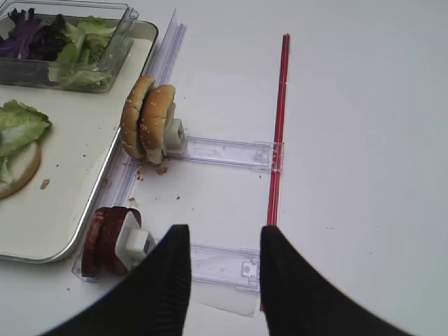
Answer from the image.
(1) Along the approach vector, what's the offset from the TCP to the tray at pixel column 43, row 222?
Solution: 8.2 inches
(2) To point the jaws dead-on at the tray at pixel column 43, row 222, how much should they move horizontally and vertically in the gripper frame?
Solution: 7.4 inches to the left and 4.7 inches down
